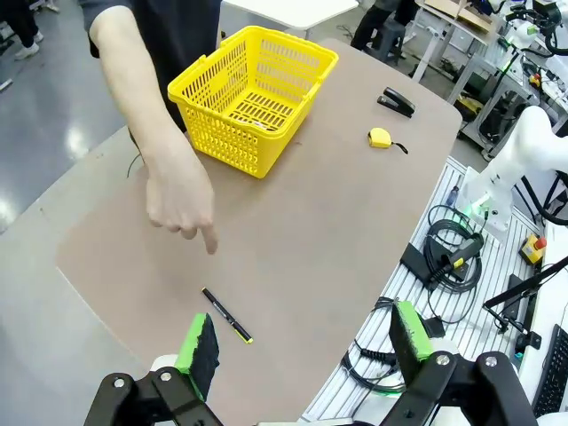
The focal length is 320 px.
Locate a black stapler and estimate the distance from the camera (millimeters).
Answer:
[395, 102], 910 millimeters

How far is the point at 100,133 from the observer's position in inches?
75.08

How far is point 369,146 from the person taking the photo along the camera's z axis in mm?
833

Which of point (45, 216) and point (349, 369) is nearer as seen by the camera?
point (349, 369)

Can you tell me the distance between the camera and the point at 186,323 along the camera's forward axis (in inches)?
21.65

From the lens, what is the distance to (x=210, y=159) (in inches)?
29.10

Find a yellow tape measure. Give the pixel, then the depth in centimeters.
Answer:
(381, 137), 82.7 centimeters

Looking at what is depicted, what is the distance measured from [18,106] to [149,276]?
263.5 cm

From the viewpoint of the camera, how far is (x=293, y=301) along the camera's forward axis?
0.599 meters

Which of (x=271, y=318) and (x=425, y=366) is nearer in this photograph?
(x=425, y=366)

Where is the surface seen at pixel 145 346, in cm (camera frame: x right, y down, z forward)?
(-24.8, 24.1, 51.6)

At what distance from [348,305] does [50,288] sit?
151.4 centimetres

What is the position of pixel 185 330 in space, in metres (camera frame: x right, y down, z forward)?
(-0.177, 0.212, 0.543)

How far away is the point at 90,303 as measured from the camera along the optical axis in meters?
0.534

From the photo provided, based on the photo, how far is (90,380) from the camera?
3.761 feet

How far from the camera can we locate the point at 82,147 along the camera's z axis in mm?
1830

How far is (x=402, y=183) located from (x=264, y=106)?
421 mm

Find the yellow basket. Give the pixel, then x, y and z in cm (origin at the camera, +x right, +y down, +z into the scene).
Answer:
(251, 92), at (-8.6, -34.4, 86.5)

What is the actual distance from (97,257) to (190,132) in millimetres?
337

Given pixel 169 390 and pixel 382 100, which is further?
pixel 382 100
